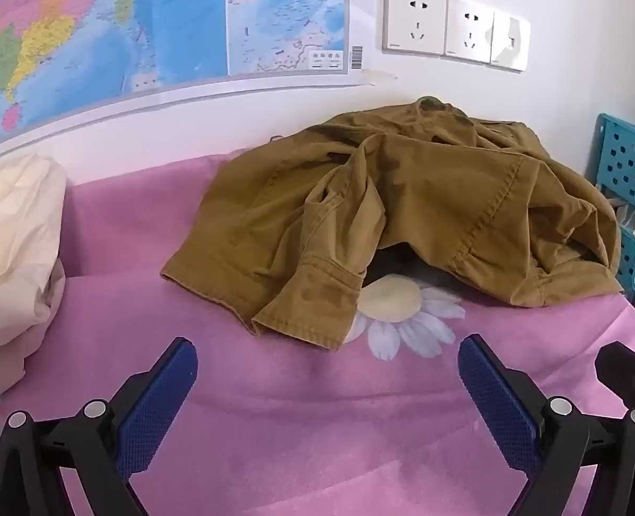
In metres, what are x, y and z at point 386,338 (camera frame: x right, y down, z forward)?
(0.050, 0.059, 0.232)

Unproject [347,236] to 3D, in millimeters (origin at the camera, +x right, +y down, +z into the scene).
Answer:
(19, -14, 214)

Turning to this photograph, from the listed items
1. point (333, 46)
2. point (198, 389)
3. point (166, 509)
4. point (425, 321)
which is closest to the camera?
point (166, 509)

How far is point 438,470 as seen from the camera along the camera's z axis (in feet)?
0.500

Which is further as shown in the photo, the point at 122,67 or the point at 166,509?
the point at 122,67

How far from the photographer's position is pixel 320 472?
0.157 m

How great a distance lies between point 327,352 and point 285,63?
288mm

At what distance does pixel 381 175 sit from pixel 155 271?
218 millimetres

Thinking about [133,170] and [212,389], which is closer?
[212,389]

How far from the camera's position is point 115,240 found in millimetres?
324

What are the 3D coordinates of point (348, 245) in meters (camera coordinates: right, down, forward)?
(0.020, -0.008, 0.212)

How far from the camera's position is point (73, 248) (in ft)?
1.008

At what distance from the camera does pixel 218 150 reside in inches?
13.57

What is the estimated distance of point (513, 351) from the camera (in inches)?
8.42

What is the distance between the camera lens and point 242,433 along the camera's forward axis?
0.175 meters

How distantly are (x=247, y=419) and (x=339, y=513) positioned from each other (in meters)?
0.080

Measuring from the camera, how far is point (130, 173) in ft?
1.041

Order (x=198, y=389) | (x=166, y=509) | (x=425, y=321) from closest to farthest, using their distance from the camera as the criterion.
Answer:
(x=166, y=509), (x=198, y=389), (x=425, y=321)

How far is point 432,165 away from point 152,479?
0.289 meters

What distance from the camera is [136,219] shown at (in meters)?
0.325

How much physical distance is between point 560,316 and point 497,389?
0.241 meters

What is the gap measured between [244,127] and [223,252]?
155mm

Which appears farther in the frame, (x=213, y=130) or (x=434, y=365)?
(x=213, y=130)
